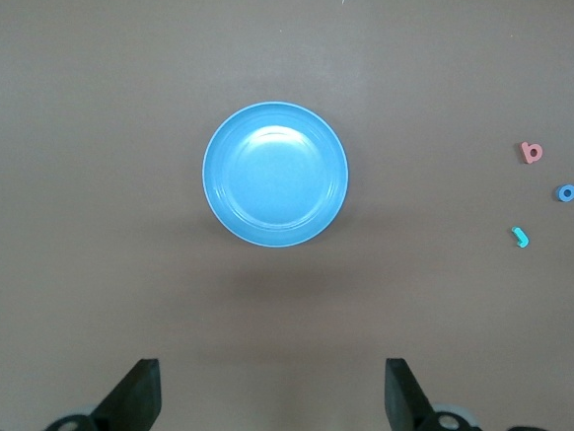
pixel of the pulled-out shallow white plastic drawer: Pulled-out shallow white plastic drawer not visible.
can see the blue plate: True.
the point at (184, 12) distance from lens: 20.0 inches.
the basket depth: Basket not visible.
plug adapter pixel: No plug adapter in this image.
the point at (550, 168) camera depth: 21.3 inches.
